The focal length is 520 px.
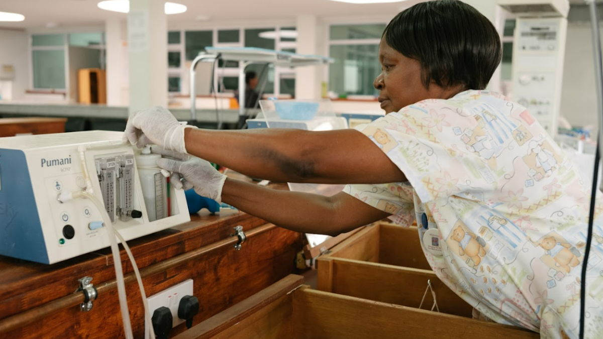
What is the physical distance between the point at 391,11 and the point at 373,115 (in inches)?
276

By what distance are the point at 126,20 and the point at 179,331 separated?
11276 millimetres

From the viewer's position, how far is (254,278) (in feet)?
4.48

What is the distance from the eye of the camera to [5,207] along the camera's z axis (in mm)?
833

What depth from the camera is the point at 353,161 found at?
846 mm

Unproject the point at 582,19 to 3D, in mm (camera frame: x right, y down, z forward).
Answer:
(4353, -2330, 8102)

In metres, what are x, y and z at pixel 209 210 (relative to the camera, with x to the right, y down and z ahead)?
(-0.22, 0.10, 1.26)

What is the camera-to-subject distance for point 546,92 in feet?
13.2

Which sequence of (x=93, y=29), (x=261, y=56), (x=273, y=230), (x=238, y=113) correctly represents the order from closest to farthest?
(x=273, y=230) < (x=261, y=56) < (x=238, y=113) < (x=93, y=29)

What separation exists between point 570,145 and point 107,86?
9.95 metres

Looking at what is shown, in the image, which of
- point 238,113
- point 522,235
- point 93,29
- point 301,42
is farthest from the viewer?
point 93,29

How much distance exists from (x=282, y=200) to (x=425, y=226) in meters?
0.32

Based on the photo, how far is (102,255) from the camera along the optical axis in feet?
2.95

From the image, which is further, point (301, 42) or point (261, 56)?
point (301, 42)

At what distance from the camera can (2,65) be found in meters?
12.6

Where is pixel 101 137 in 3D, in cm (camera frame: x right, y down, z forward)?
(-39, -6, 101)

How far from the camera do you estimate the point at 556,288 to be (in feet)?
3.03

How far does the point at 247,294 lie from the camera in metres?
1.33

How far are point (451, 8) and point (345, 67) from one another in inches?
388

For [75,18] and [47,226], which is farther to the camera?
[75,18]

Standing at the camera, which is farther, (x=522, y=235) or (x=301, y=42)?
(x=301, y=42)

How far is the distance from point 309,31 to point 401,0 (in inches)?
145

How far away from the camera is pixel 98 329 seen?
899 millimetres
